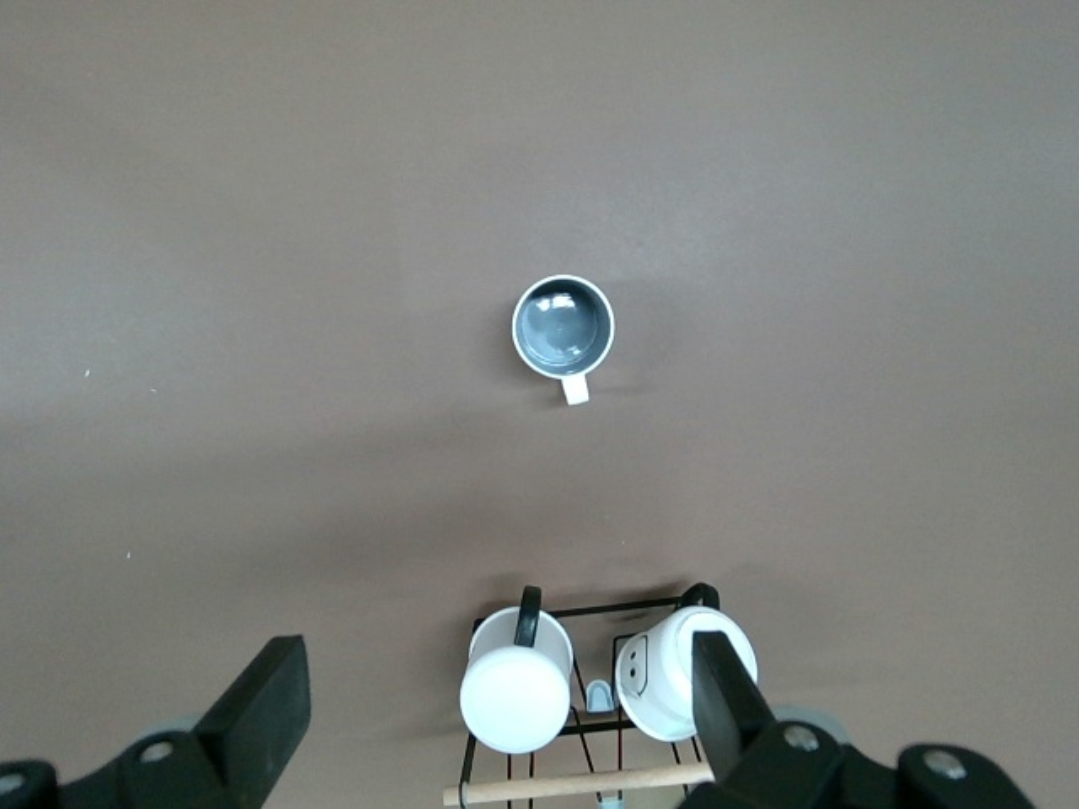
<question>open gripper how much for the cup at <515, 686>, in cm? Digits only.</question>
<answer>8.0</answer>
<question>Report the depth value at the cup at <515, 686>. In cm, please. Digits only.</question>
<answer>50.6</answer>
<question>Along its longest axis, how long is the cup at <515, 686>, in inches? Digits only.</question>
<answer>4.5</answer>
